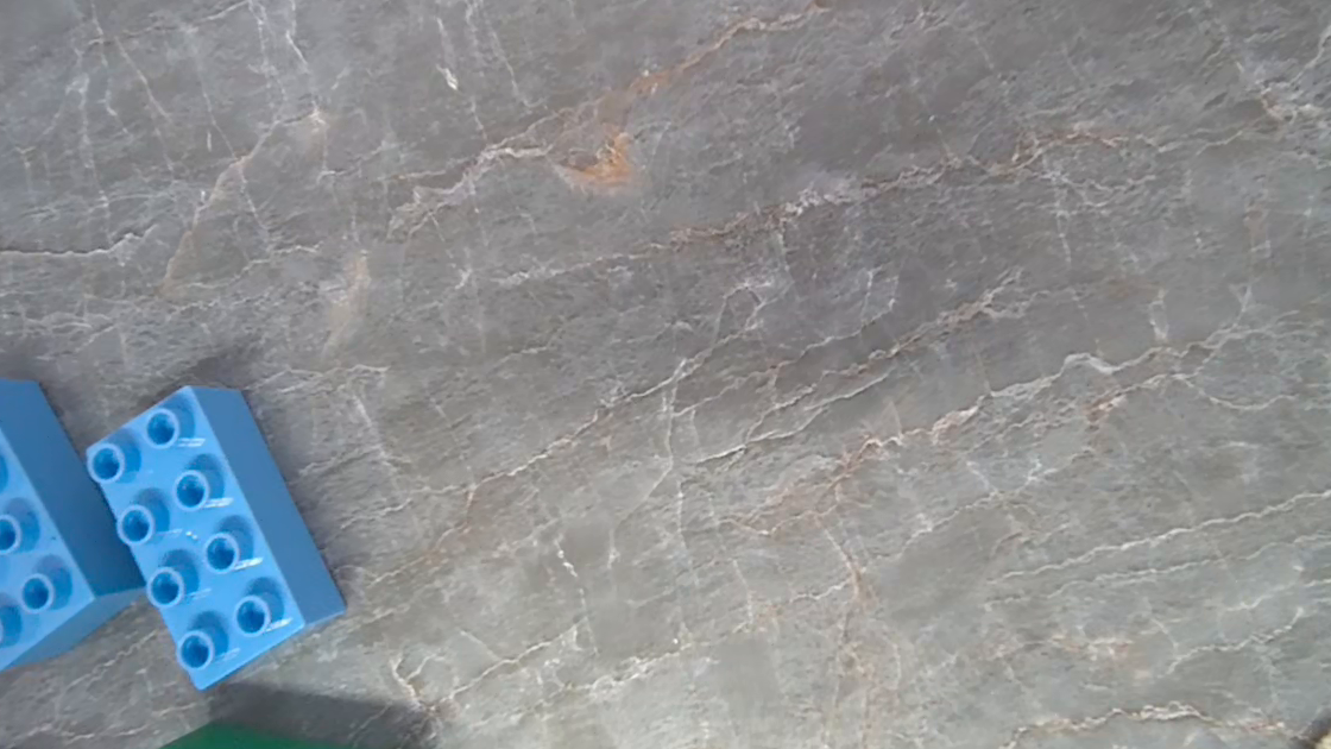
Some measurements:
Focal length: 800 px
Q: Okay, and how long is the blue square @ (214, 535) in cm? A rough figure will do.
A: 6 centimetres.
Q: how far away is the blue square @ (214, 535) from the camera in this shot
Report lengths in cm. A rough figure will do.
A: 19 centimetres.
